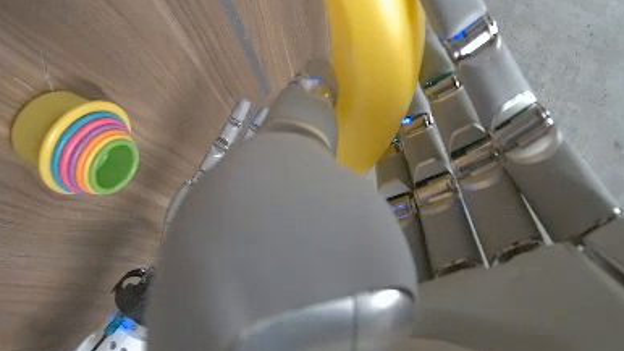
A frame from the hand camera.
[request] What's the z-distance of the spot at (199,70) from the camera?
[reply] The spot at (199,70) sits about 53.2 centimeters away.
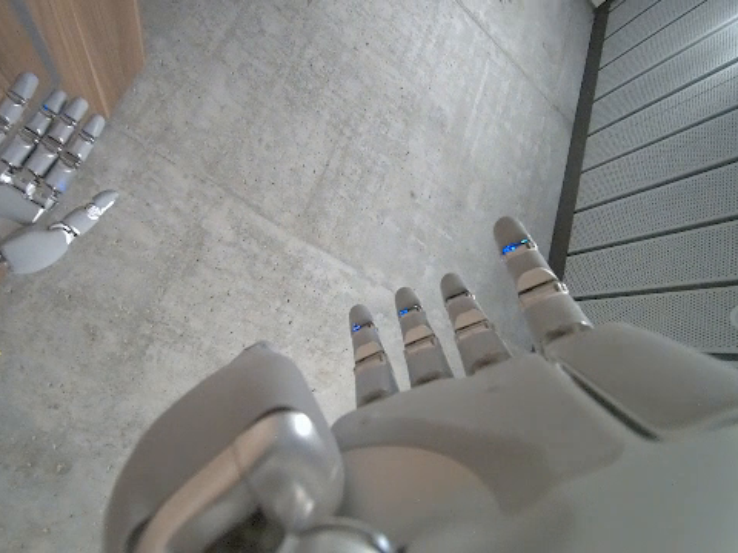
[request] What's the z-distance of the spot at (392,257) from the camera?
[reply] The spot at (392,257) sits about 115.0 centimeters away.
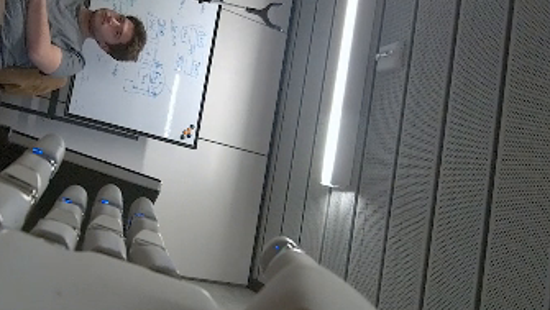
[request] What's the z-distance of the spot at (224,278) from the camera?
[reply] The spot at (224,278) sits about 260.9 centimeters away.
